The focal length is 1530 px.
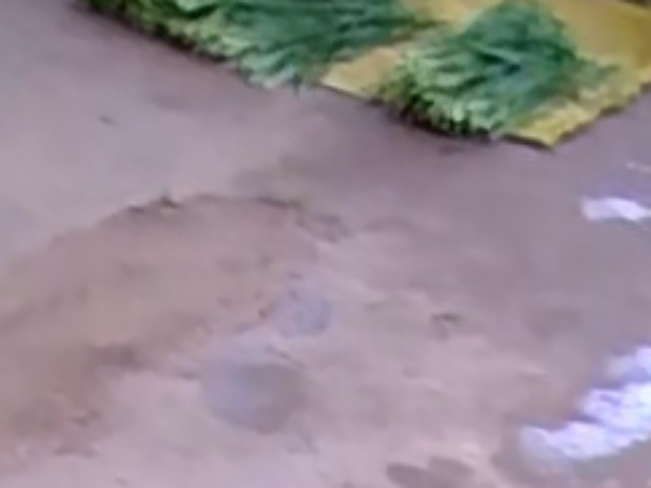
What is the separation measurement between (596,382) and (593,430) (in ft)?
0.361

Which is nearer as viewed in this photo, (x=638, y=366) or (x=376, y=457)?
(x=376, y=457)

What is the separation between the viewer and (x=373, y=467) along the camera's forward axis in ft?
4.066

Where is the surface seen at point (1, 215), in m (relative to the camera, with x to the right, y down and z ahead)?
(-0.325, -0.028, 1.521)

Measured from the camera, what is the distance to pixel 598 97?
200.7cm

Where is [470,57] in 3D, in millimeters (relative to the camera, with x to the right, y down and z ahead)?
(179, -230, 1909)

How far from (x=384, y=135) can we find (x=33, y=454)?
2.324ft

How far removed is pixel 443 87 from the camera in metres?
1.842

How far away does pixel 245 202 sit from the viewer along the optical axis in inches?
62.85

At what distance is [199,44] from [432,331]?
606 mm

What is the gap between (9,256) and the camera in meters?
1.439

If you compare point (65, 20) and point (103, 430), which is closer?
point (103, 430)

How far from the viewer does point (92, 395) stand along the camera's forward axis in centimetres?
127.2

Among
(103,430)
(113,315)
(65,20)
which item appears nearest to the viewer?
(103,430)

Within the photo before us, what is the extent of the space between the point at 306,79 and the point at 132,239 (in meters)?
0.470

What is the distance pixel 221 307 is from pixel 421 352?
191 millimetres

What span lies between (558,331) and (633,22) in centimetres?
91.0

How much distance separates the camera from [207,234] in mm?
1517

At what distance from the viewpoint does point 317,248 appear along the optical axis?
1549 millimetres

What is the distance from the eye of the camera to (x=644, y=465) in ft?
4.244

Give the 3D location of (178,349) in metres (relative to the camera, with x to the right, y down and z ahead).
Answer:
(-0.129, 0.093, 1.334)

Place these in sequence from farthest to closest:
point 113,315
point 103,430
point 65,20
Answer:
point 65,20
point 113,315
point 103,430
